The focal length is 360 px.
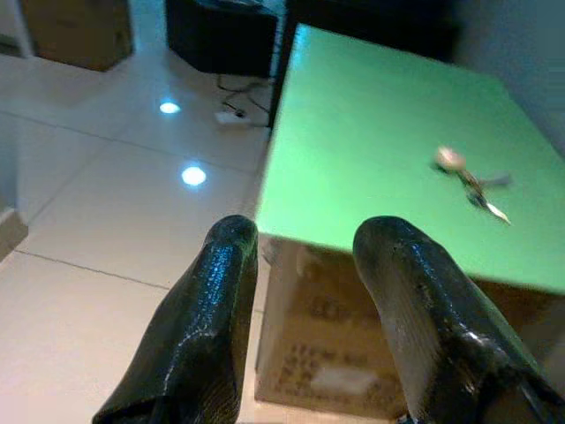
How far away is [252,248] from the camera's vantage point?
0.293ft

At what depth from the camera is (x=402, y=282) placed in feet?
0.245

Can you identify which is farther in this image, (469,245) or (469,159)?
(469,159)

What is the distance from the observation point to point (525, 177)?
48.6 centimetres

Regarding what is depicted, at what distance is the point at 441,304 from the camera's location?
6.3 centimetres

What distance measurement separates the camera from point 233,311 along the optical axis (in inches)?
2.52

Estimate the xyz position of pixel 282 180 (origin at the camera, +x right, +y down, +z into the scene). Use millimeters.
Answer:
(1, -29, 362)

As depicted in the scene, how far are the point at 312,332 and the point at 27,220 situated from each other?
0.805 m

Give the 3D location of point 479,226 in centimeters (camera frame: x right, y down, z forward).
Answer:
(21.4, 1.9, 38.4)

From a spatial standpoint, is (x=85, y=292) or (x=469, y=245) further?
(x=85, y=292)

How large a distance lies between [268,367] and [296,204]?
33.2 cm

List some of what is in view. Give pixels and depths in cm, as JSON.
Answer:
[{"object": "keys", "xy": [467, 179], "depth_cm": 43.2}, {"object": "green table", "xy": [353, 132], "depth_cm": 46.8}]

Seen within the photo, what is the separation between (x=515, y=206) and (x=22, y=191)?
1.093 meters

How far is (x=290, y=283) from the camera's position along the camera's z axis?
0.406 metres

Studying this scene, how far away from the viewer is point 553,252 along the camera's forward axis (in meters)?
0.379

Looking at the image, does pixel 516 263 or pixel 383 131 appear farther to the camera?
pixel 383 131

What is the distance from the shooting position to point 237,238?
0.081 meters

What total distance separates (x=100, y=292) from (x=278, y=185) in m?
0.637
